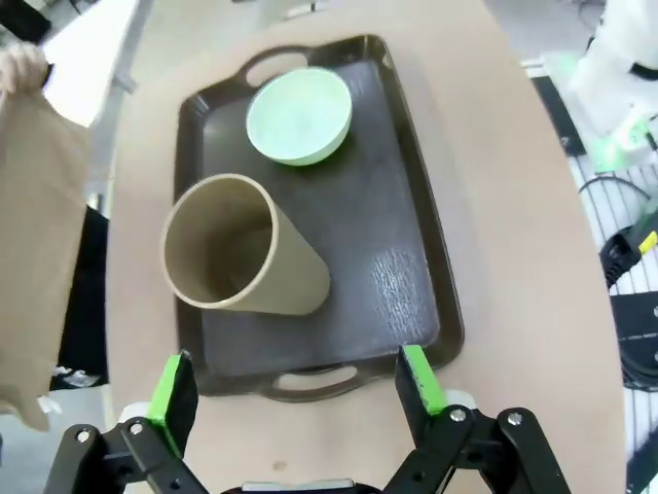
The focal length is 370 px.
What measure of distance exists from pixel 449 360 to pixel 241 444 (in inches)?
9.12

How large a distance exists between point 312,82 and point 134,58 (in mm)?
2460

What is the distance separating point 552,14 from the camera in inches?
52.20

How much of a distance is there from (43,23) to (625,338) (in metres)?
4.675

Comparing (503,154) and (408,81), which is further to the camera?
(408,81)

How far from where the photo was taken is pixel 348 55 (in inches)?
16.92

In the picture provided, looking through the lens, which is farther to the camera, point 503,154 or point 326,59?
point 326,59

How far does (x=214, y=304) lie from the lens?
0.217m

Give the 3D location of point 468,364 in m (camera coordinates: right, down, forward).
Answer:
(0.136, 0.102, 0.317)

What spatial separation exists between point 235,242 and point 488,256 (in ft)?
0.777

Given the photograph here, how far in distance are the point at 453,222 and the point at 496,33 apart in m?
0.281

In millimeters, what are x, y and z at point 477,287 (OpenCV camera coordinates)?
(148, 31, 332)

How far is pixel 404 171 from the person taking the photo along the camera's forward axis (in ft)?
1.237

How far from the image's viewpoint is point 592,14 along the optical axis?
49.73 inches

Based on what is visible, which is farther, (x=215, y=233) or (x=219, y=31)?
(x=219, y=31)

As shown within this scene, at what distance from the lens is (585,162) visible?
458 mm

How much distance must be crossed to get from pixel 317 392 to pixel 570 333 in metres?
0.246

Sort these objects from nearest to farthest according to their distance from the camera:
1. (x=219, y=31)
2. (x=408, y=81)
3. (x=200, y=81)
1. (x=408, y=81)
2. (x=200, y=81)
3. (x=219, y=31)

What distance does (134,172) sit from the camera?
50.1cm

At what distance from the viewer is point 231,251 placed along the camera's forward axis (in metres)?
0.318

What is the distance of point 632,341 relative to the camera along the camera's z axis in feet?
1.209

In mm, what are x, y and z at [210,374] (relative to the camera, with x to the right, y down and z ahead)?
(-120, 129, 377)

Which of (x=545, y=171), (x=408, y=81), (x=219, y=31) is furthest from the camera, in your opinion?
(x=219, y=31)
